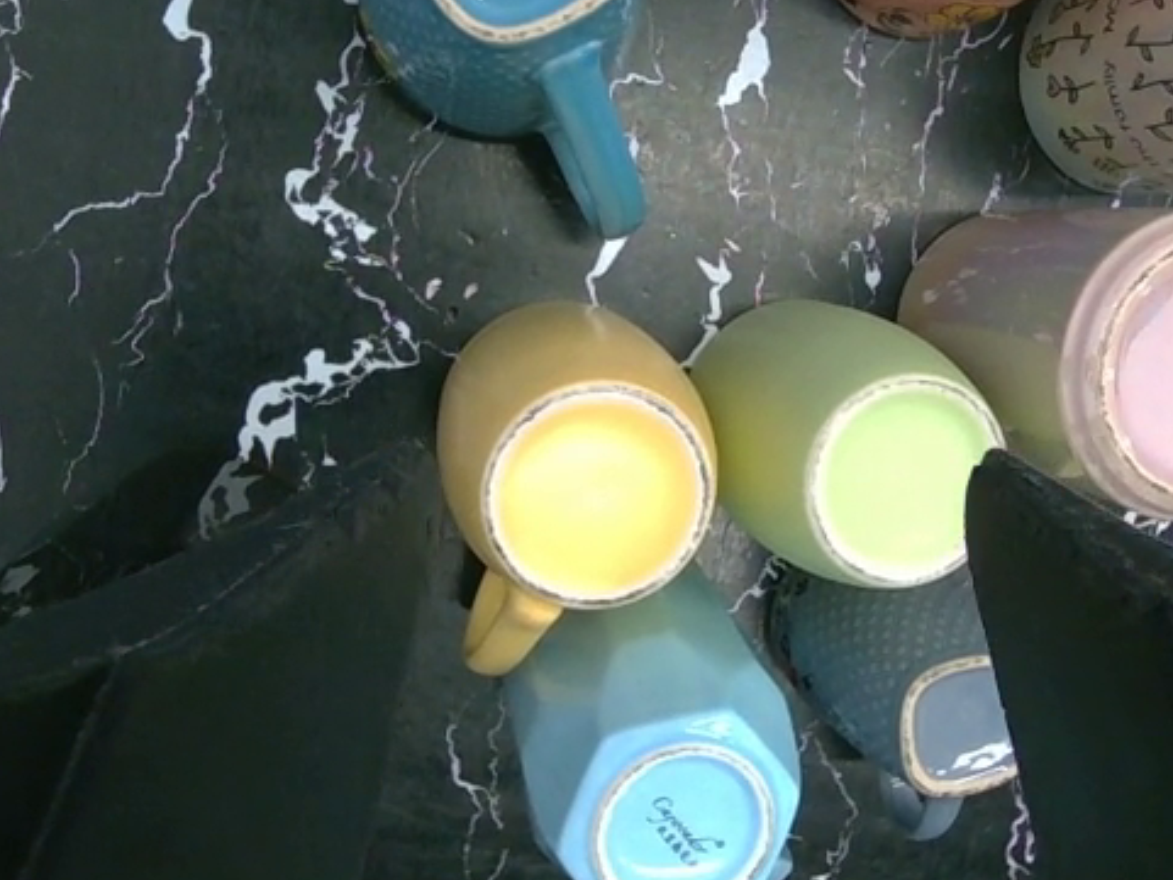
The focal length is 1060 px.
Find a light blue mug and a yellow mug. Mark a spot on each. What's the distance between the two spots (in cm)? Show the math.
Light blue mug: at (645, 703), depth ~ 26.5 cm
Yellow mug: at (579, 461), depth ~ 25.3 cm
Difference in the image plane ~ 6.4 cm
Depth difference = 26.5 - 25.3 = 1.2 cm
Distance = sqrt(difference in the image plane**2 + depth difference**2) = sqrt(6.4**2 + 1.2**2) = 6.5 cm
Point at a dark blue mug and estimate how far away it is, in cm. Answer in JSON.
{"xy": [881, 649], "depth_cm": 31.3}
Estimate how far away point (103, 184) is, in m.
0.315
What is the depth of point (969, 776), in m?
0.302
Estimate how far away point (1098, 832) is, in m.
0.099
